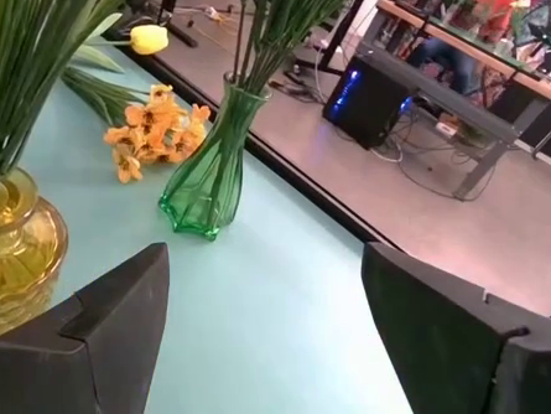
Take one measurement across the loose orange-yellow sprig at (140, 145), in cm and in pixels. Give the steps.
Real size ≈ 8.8 cm
Opposite edges: (115, 165), (186, 109)
Size in the image = √((186 − 115)² + (165 − 109)²) = 90 px
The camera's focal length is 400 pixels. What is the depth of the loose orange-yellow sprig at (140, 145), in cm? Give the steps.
Depth = focal length × real size ÷ size in the image = 400 × 8.8 ÷ 90 = 39.1 cm
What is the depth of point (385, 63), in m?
2.73
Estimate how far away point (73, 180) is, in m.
0.33
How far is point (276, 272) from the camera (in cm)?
33.6
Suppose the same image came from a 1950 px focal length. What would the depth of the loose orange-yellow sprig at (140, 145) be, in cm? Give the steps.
Depth = focal length × real size ÷ size in the image = 1950 × 8.8 ÷ 90 = 190.7 cm
